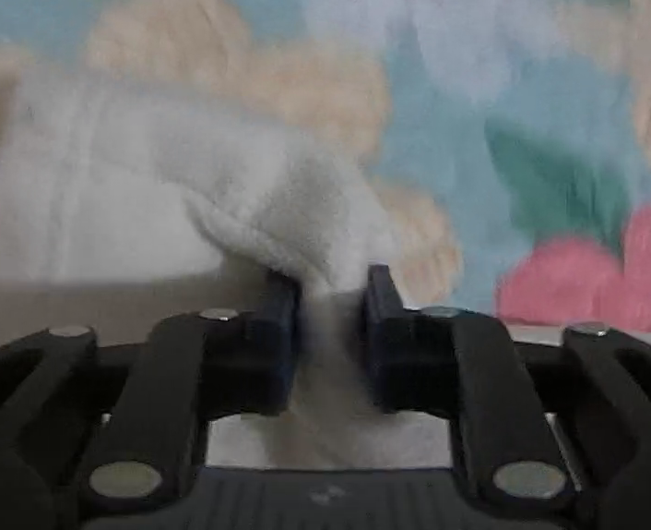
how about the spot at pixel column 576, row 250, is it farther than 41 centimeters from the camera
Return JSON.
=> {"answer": false}
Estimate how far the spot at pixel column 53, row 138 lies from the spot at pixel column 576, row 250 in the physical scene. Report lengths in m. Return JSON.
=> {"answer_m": 0.162}
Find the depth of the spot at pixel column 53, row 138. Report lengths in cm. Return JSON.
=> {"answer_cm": 14.9}
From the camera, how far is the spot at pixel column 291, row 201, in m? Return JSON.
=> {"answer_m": 0.145}
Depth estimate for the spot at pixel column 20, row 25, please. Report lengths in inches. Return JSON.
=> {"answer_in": 8.5}
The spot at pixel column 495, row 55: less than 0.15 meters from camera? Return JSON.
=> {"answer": false}
